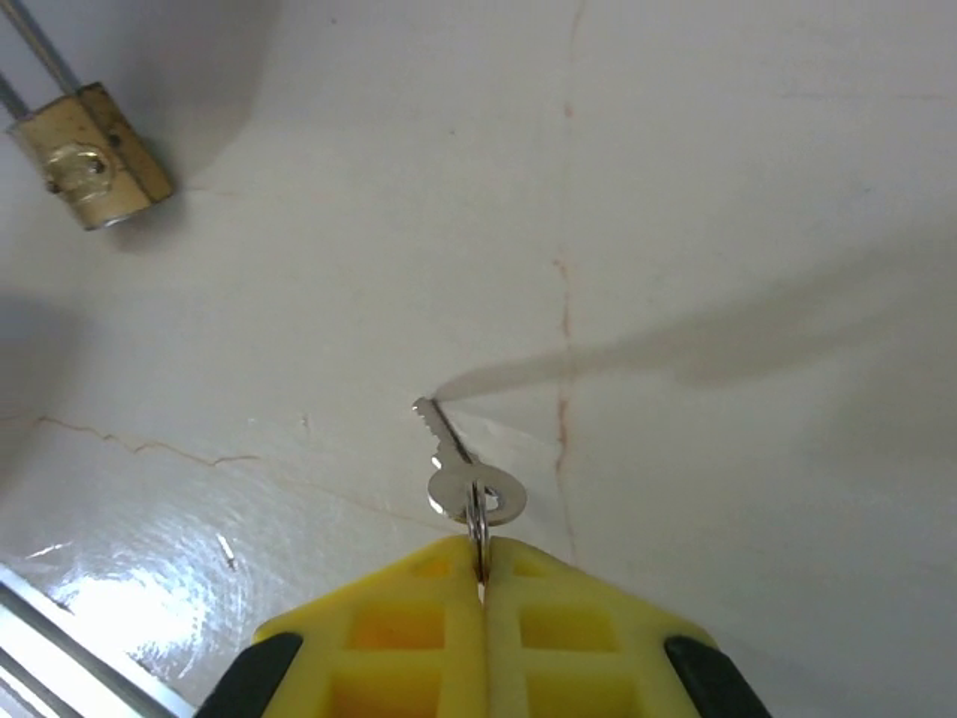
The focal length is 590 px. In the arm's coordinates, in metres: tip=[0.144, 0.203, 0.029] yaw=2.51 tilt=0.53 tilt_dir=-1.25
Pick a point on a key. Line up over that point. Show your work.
Key: pixel (464, 471)
Going straight down, the gripper lands at: (523, 527)
Error right in the image: about -0.008 m
Error up in the image: about 0.013 m
Image right, in the arm's axes = (cos(yaw), sin(yaw)) = (cos(2.51), sin(2.51)) = (-0.807, 0.590)
Image up, in the arm's axes = (-sin(yaw), cos(yaw)) = (-0.590, -0.807)
Move = error right * image right + error up * image up = -0.008 * (-0.807, 0.590) + 0.013 * (-0.590, -0.807) = (-0.001, -0.015) m
Target = tip + move = (0.144, 0.203) + (-0.001, -0.015) = (0.143, 0.188) m
Distance to move = sqrt((-0.001)^2 + (-0.015)^2) = 0.015 m
Already lined up (within 0.02 m)? 0.015 < 0.02, so yes
